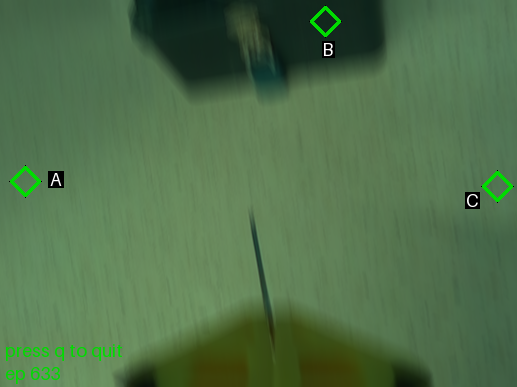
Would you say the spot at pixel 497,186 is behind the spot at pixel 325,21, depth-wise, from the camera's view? No
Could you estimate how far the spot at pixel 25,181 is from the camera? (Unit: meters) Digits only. 0.364
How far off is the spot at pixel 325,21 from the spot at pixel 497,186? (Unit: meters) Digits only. 0.145
